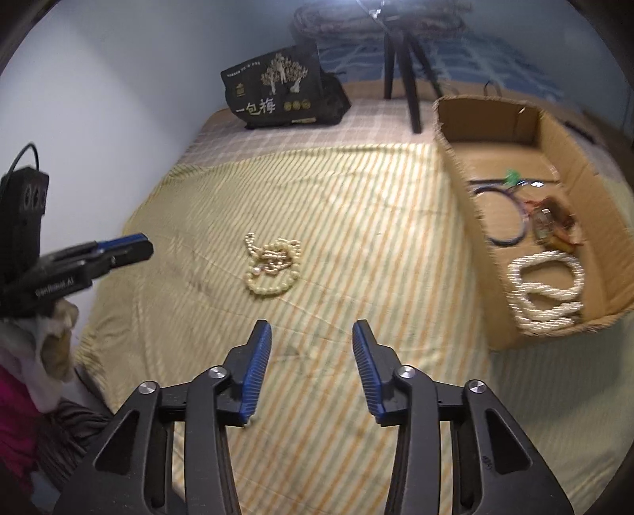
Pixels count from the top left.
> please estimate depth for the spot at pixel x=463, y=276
174 mm
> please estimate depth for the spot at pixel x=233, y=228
300 mm
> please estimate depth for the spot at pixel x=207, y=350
229 mm
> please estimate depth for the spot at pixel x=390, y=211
231 mm
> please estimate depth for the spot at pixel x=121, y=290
345 mm
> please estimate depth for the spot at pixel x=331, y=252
231 mm
